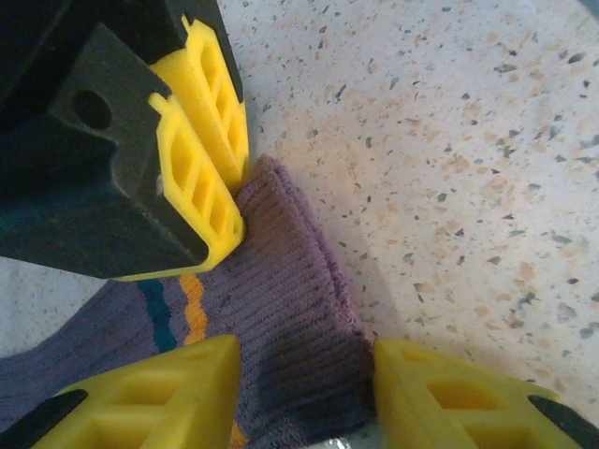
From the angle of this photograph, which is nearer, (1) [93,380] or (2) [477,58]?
(1) [93,380]

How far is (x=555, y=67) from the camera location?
0.085 metres

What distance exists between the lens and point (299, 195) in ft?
0.376

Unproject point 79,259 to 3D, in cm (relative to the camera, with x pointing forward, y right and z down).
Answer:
(8.6, -5.2, 0.8)

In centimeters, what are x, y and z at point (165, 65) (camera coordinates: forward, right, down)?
(8.1, -3.0, -3.6)

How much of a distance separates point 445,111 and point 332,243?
4.8 centimetres

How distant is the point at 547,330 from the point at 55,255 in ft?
0.366

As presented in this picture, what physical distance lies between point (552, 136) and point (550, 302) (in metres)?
0.038

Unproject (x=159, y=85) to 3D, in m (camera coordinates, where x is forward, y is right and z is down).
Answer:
(0.066, -0.025, -0.025)

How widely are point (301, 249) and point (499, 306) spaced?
51 mm

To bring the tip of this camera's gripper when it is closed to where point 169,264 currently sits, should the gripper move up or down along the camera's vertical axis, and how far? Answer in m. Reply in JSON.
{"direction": "up", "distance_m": 0.025}

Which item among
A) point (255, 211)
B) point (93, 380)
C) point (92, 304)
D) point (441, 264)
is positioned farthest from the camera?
point (92, 304)

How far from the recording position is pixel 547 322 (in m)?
0.078

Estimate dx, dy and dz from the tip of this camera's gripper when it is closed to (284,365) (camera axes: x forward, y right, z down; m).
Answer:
(0.008, -0.006, 0.005)

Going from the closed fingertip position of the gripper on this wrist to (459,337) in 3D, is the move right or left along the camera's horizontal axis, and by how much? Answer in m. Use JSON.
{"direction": "right", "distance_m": 0.037}

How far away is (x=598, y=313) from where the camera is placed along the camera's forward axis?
0.073 m

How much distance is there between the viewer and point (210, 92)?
0.091 m

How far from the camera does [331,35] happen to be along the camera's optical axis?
0.407ft

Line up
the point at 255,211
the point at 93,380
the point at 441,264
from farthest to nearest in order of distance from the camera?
the point at 255,211
the point at 441,264
the point at 93,380

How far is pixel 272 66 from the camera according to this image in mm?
137

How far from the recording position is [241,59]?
0.487ft

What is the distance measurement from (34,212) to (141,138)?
0.085 feet

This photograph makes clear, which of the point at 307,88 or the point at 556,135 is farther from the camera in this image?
the point at 307,88

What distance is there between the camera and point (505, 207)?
8.6cm

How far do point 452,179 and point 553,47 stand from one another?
3.8cm

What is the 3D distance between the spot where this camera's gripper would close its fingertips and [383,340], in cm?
2.1
